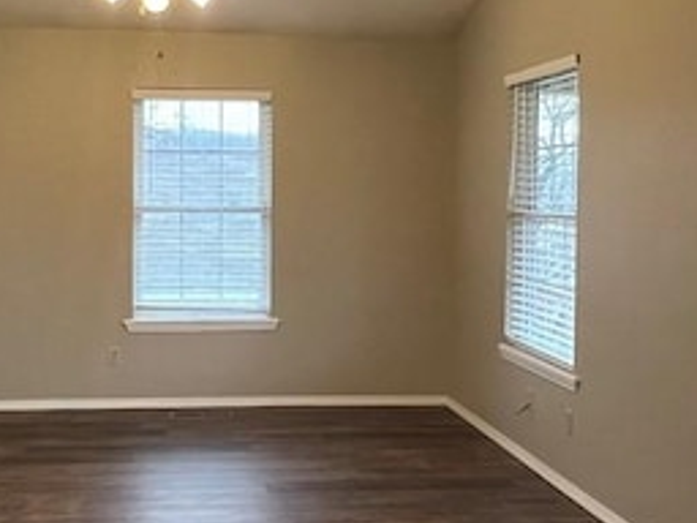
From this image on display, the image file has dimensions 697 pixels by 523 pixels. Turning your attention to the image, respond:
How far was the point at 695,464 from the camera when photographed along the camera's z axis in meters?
3.58

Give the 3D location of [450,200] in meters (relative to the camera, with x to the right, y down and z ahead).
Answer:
(0.69, -0.43, 6.44)

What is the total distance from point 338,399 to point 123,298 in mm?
1655

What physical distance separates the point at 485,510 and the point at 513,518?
14 cm

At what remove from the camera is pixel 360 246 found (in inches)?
251

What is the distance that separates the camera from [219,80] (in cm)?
606

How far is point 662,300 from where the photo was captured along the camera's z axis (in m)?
3.80

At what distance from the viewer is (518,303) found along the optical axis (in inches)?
212

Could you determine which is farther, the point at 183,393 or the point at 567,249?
the point at 183,393

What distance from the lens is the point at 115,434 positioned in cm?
539

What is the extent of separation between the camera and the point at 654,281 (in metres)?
3.86

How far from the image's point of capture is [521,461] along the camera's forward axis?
5127 mm

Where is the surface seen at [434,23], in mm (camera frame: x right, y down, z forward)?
(551, -1599, 6111)

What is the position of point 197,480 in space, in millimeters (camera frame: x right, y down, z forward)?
(-780, 1108, 4570)

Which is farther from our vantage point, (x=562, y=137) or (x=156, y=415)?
(x=156, y=415)

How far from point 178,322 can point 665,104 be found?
356cm

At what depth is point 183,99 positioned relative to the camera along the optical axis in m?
6.07

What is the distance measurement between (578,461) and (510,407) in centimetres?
89

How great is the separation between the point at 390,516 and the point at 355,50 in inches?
131

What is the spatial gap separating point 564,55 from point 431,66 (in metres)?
1.85

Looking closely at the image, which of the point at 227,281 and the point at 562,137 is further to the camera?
the point at 227,281
